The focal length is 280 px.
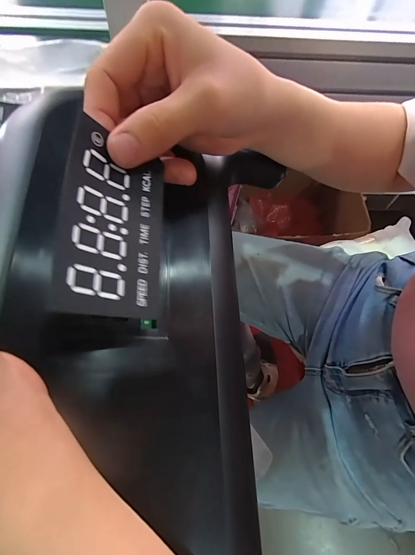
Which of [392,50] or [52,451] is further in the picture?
[392,50]

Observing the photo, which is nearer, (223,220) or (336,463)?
(223,220)

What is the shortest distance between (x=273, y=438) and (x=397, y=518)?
15.9 cm

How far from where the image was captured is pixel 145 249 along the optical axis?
0.144 metres

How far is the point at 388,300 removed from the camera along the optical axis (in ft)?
1.102

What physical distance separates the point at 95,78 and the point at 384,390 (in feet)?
1.159

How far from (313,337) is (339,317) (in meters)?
0.046

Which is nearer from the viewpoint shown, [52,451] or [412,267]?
[52,451]

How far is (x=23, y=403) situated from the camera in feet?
0.279

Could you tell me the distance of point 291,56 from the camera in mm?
363

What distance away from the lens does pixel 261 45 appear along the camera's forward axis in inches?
13.80

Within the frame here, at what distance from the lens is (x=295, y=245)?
47.5cm

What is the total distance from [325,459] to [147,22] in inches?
18.50

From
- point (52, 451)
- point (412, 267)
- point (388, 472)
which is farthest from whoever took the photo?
point (412, 267)

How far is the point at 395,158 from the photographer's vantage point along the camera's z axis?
0.290 m

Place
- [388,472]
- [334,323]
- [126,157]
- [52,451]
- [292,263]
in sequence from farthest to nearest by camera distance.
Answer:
[292,263] → [334,323] → [388,472] → [126,157] → [52,451]

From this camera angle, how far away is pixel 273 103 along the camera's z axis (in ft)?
0.584

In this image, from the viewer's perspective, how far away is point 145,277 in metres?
0.140

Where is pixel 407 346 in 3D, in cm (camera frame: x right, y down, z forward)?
(18.7, 6.5, 27.1)

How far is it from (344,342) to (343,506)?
0.216 metres

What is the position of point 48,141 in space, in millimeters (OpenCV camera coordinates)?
(-99, -84, 176)

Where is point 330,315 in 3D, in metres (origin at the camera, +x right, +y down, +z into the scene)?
(0.175, 0.055, 0.408)

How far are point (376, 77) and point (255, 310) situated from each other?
35.5 cm
